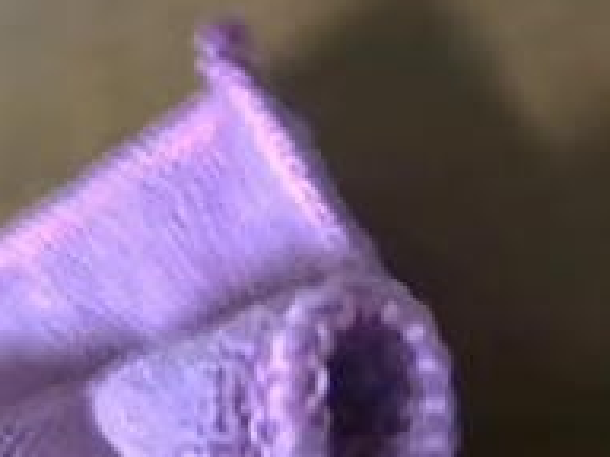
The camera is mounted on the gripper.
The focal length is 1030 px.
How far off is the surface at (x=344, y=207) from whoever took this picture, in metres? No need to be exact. 0.11 m
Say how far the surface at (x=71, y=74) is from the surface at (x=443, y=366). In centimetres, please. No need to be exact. 8 cm
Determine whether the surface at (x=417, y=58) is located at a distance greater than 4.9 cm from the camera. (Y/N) Y
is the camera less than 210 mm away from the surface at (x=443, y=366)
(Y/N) Y
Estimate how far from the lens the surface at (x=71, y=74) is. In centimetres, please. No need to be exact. 14 cm
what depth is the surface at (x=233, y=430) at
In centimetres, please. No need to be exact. 8 cm
